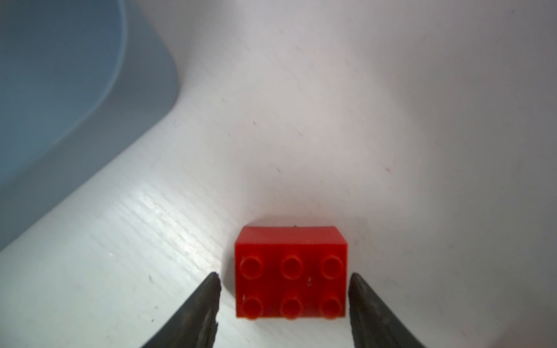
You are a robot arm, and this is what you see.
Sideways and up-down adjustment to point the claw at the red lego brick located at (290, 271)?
Right by 0.004 m, up by 0.020 m.
